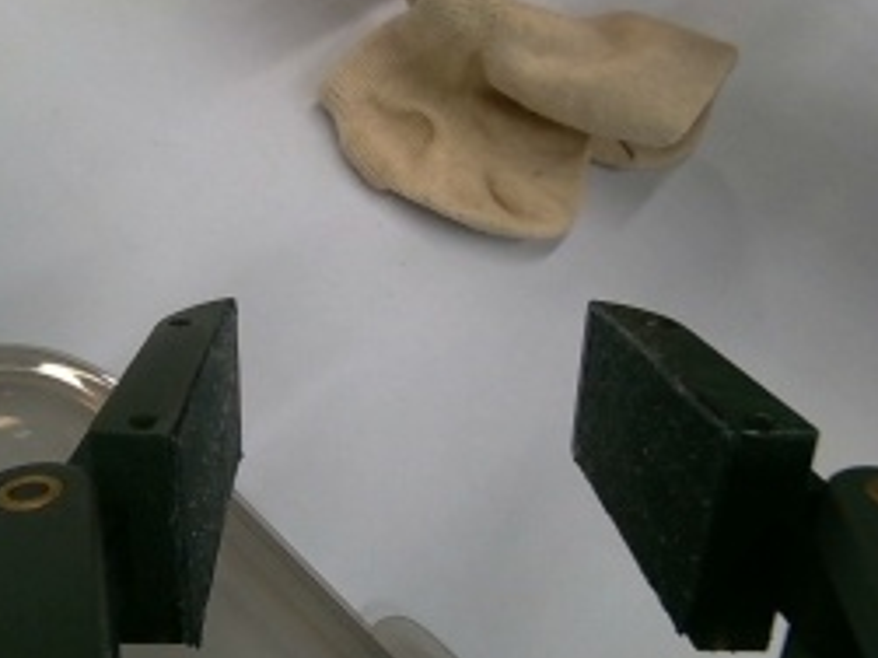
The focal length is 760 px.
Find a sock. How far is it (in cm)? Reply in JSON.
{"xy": [522, 117], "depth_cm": 21.0}
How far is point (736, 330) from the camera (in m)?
0.218
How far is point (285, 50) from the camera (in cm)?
20.2
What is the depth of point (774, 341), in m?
0.222
